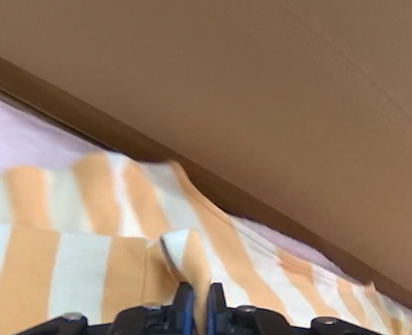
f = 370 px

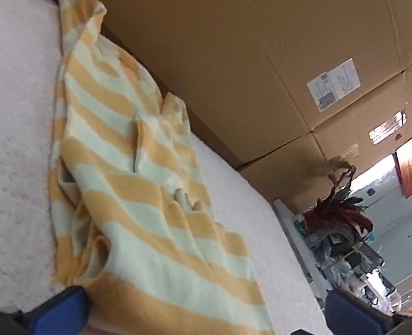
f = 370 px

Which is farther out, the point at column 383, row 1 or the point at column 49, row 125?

The point at column 383, row 1

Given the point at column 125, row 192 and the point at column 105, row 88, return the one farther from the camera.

The point at column 105, row 88

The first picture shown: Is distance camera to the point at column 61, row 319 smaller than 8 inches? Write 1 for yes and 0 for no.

1

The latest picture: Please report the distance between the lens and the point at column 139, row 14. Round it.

16 inches

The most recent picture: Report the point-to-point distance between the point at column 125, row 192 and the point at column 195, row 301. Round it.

3 inches

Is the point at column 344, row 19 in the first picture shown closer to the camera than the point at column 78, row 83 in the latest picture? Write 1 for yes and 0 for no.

1

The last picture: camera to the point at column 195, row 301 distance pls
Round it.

7 inches

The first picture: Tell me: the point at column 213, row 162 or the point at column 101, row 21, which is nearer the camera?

The point at column 101, row 21

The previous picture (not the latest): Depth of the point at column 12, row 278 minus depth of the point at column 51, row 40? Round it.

-3 inches

